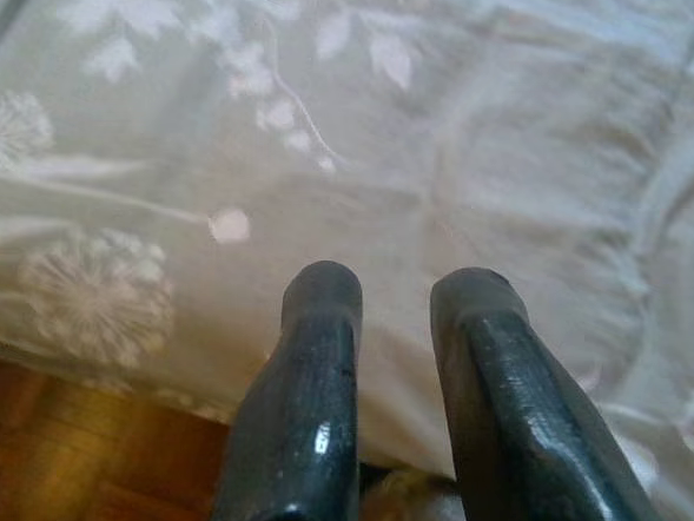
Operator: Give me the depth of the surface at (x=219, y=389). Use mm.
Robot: The depth is 275 mm.
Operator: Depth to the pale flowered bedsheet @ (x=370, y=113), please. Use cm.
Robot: It's about 29.5 cm away.
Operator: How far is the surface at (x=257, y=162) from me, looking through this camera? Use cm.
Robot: I'd say 28.2 cm.
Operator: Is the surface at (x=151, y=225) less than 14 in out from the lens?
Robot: Yep.
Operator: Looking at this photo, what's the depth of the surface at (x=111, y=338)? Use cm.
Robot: About 27.2 cm from the camera.
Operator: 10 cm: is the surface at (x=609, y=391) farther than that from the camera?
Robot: Yep.
